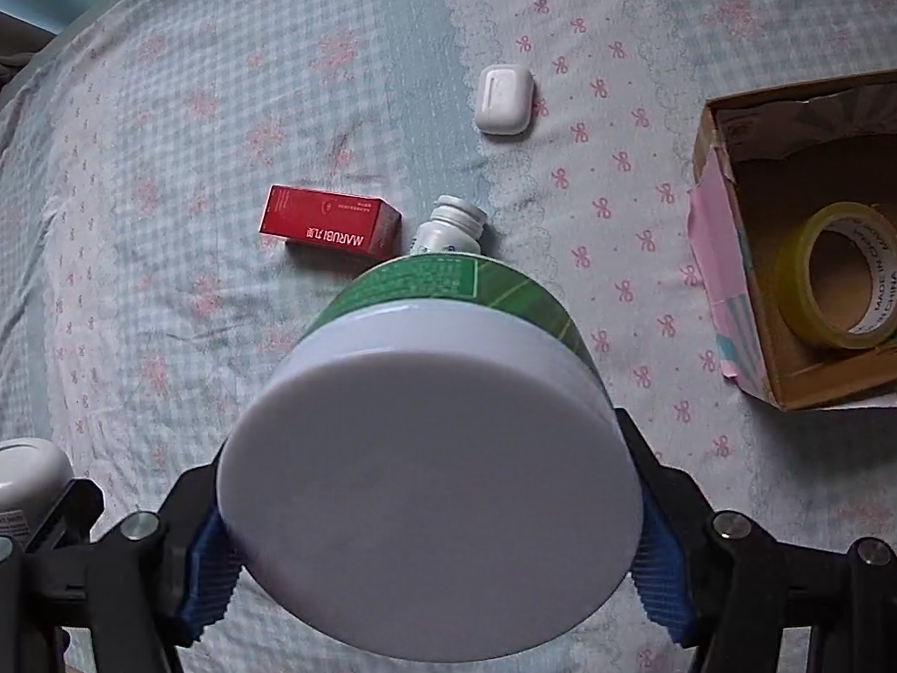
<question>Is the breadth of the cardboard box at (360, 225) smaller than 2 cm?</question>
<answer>no</answer>
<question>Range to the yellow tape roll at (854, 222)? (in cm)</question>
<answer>27.3 cm</answer>
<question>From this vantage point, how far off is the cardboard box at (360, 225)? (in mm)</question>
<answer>393 mm</answer>
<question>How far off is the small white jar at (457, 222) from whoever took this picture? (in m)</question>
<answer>0.374 m</answer>
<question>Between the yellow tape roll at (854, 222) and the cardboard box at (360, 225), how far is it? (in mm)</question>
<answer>355 mm</answer>
